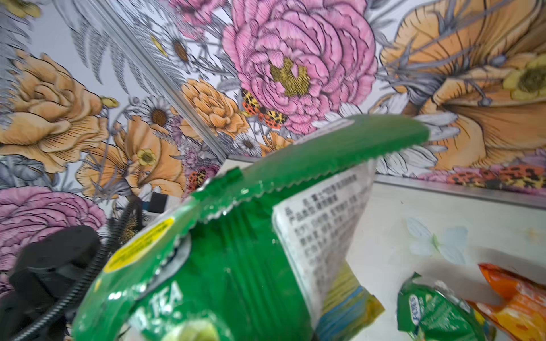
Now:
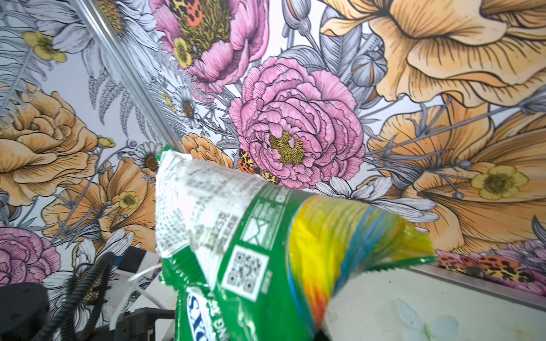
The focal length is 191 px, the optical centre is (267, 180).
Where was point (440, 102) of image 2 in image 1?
out of view
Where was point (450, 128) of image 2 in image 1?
[484, 13]
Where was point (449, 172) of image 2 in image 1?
[476, 74]
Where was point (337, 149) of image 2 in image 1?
[346, 68]
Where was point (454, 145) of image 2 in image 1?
[487, 37]
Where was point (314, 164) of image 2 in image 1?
[321, 92]
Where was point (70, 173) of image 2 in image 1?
[87, 137]
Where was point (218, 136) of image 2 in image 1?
[217, 78]
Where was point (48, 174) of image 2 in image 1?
[69, 141]
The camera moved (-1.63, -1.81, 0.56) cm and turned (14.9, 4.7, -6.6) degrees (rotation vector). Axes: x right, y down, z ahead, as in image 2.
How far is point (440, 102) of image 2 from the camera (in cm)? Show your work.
Match in image 1: out of view, so can't triangulate
Depth by eye ≈ 28.4 cm
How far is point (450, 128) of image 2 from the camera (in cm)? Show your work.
Match in image 1: (484, 13)
Lens distortion: small, but non-square pixels can throw off triangulation
Depth by eye ≈ 29.5 cm
